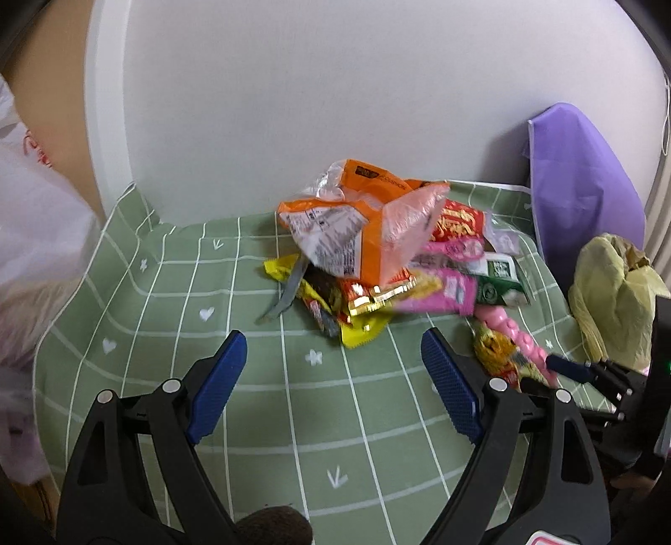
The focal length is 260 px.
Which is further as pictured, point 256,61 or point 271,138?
point 271,138

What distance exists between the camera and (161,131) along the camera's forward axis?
0.665 feet

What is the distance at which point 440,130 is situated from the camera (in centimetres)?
27.3

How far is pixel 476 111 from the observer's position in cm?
25.8

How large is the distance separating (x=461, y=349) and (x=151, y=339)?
27.9 cm

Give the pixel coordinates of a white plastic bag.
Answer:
(38,252)

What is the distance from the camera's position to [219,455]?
0.123 metres

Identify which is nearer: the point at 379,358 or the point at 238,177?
the point at 379,358

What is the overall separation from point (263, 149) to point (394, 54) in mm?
185

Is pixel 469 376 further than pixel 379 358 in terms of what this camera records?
No

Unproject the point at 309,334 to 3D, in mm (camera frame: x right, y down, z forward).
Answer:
(-21, 54, 211)

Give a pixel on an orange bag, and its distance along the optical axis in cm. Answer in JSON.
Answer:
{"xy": [357, 222], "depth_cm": 19.9}

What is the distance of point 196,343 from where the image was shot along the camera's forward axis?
0.608ft

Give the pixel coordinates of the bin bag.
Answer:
(612, 289)

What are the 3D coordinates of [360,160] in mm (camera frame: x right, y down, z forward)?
(30, -128, 284)

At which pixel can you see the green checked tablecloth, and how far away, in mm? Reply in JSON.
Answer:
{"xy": [176, 319], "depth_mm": 198}

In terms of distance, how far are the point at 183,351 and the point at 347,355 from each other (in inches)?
5.35

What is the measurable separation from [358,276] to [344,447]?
125mm

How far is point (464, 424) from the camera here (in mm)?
62

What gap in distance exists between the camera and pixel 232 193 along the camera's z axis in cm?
27.6

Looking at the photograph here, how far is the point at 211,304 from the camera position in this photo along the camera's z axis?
0.217 m
